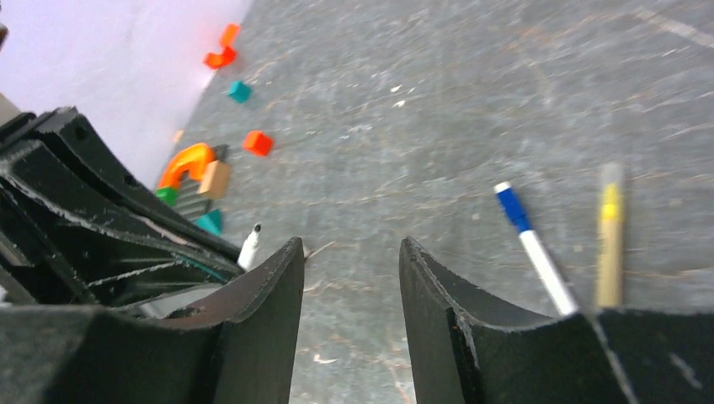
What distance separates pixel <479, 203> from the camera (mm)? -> Approx. 284 mm.
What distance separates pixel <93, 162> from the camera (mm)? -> Approx. 178 mm.
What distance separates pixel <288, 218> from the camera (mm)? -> Approx. 414 mm.
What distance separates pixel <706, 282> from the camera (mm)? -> Approx. 191 mm.
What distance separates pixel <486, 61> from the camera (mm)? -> Approx. 336 mm.
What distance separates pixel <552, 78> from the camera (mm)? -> Approx. 290 mm.
